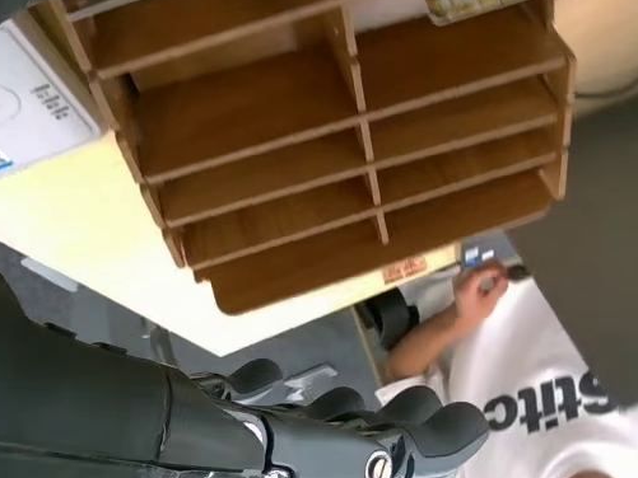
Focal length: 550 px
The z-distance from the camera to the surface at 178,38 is 8.5 inches.
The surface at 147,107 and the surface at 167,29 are 2.1 inches apart.
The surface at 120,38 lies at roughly 8.6 inches from the camera.
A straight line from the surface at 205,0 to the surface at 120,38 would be 1.4 inches long.
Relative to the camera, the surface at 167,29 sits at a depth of 8.6 inches.
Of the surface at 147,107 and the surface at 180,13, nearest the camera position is the surface at 180,13.
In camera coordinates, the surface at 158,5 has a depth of 8.9 inches.
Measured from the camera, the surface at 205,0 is 8.8 inches away.
